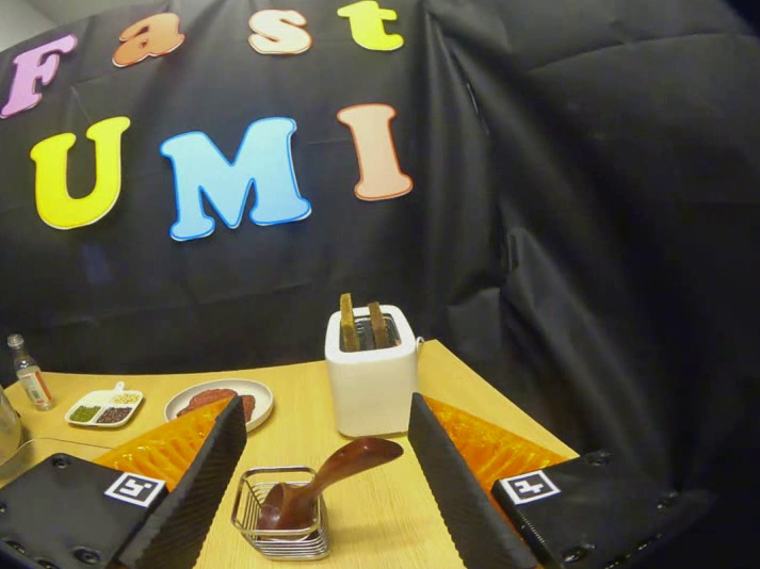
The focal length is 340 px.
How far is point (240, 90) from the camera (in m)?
0.806
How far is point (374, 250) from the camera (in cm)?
91.0
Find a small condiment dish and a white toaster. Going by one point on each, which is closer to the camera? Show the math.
Small condiment dish: pixel (102, 406), depth ≈ 52.6 cm
White toaster: pixel (372, 377), depth ≈ 41.6 cm
Comparison: 41.6 < 52.6
Closer: white toaster
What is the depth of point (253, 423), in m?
0.483
